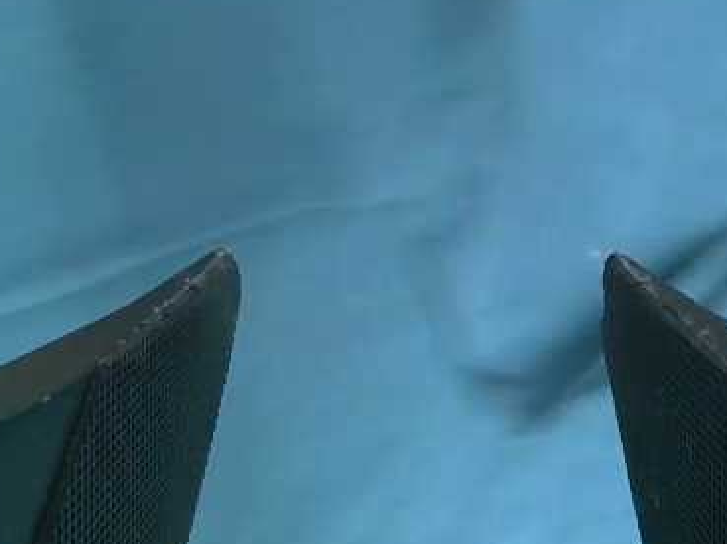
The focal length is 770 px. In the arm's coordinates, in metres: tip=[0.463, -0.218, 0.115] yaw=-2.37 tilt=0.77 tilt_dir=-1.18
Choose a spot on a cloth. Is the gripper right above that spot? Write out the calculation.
Cloth: at (424, 83)
Spot straight below the gripper: (312, 186)
Error right in the picture ≈ 0.036 m
Error up in the picture ≈ 0.032 m
Picture right, in the arm's axes = (cos(yaw), sin(yaw)) = (cos(-2.37), sin(-2.37)) = (-0.717, -0.697)
Picture up, in the arm's axes = (-sin(yaw), cos(yaw)) = (0.697, -0.717)
Move = error right × picture right + error up × picture up = 0.036 × (-0.717, -0.697) + 0.032 × (0.697, -0.717) = (-0.004, -0.048) m
Target = tip + move = (0.463, -0.218) + (-0.004, -0.048) = (0.459, -0.266) m
Length of the move = √((-0.004)² + (-0.048)²) = 0.048 m
Lined up (within 0.02 m)? 0.048 ≥ 0.02, so no
